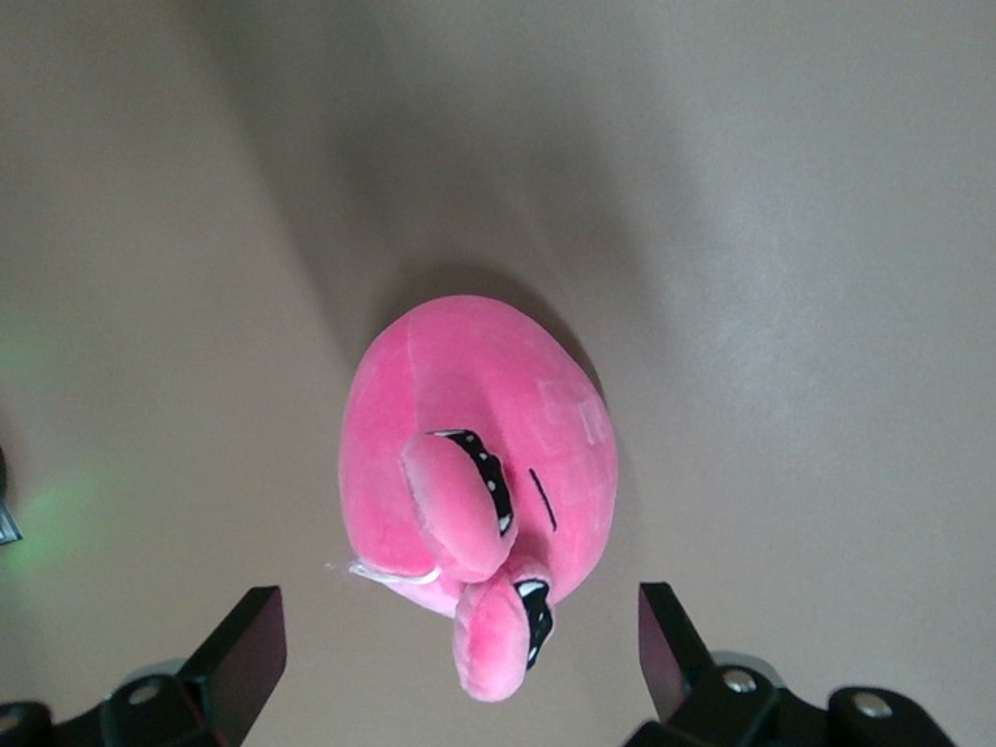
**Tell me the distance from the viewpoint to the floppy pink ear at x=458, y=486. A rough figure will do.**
9 inches

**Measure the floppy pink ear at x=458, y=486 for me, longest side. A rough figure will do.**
2 inches

